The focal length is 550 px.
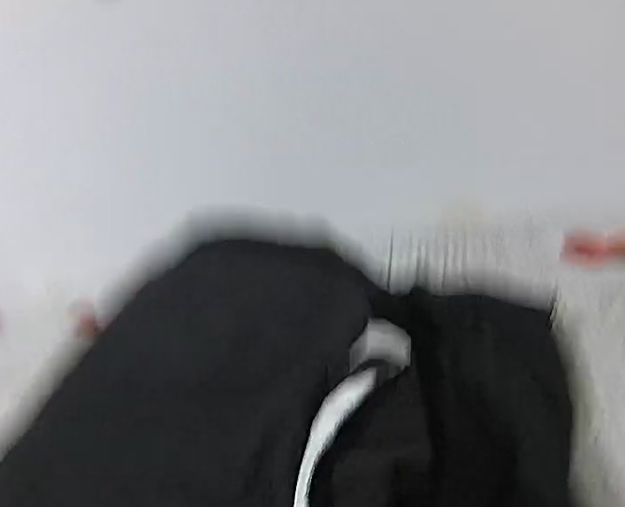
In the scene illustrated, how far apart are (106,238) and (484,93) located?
17.25 inches

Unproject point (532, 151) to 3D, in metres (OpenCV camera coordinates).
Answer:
(0.199, -0.103, 0.474)

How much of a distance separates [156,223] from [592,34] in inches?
18.93

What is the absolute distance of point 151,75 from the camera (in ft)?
1.705

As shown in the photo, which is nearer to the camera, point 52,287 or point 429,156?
point 429,156

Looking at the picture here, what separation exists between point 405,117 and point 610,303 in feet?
0.817

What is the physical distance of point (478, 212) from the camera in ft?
1.679

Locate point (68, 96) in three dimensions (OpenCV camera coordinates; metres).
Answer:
(-0.261, -0.187, 0.548)

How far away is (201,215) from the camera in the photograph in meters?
0.578

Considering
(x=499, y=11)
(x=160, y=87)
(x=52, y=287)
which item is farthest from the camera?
(x=52, y=287)

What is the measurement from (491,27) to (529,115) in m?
0.086

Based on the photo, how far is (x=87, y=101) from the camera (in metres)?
0.546

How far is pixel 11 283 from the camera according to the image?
2.219 ft

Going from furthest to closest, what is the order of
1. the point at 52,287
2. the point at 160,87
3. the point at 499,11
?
the point at 52,287 → the point at 160,87 → the point at 499,11

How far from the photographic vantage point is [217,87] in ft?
1.680

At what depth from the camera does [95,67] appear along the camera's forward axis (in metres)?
0.527

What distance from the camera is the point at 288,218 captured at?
0.558m

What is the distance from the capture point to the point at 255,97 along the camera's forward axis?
509mm

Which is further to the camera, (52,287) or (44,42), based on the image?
(52,287)

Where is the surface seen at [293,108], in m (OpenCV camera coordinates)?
(-0.017, -0.139, 0.507)

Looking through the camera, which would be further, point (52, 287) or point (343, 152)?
point (52, 287)

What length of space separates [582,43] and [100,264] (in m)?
0.570

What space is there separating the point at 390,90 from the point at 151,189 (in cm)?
26.9
